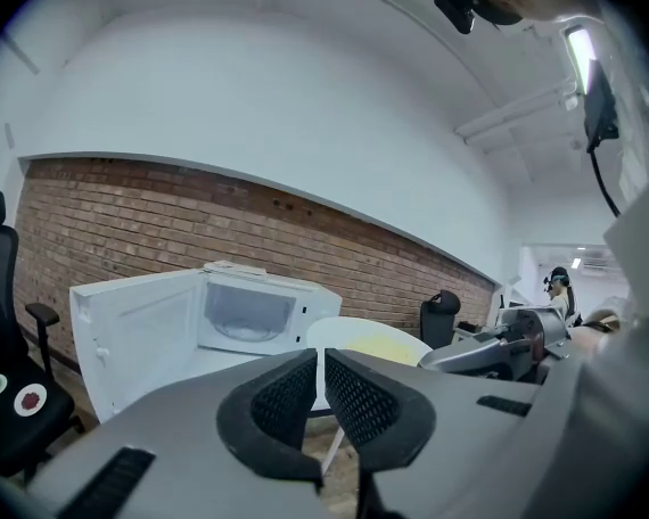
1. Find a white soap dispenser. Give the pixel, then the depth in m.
not in the image
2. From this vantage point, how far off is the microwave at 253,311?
0.714 metres
